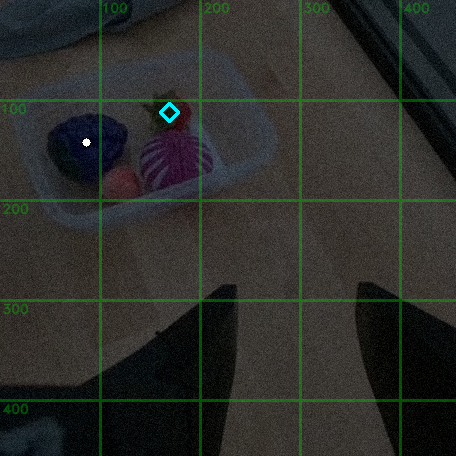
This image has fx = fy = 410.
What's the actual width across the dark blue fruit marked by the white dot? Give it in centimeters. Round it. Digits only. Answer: 6
